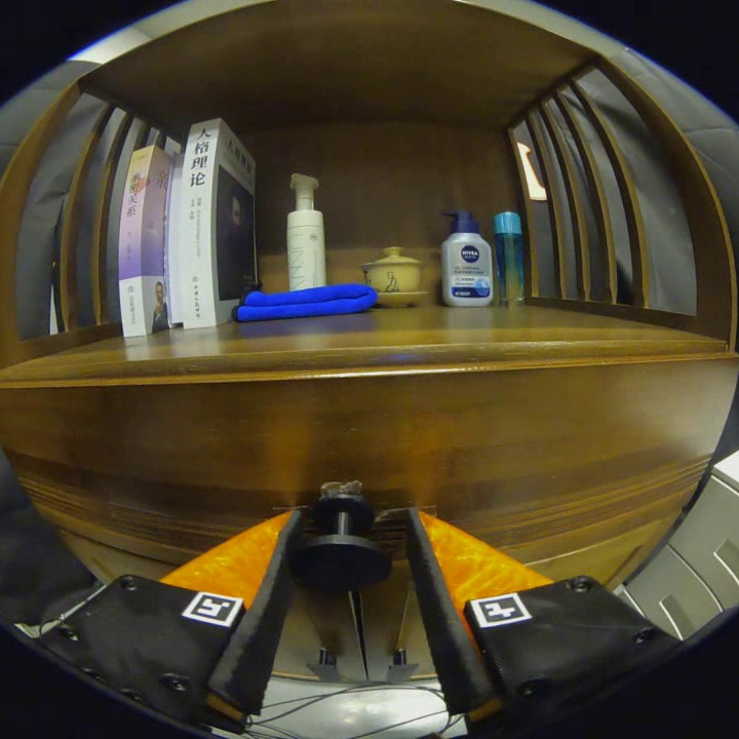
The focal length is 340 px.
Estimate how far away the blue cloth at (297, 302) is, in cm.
32.1
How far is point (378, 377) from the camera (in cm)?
12.3
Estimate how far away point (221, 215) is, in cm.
27.4
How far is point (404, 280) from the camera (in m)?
0.36
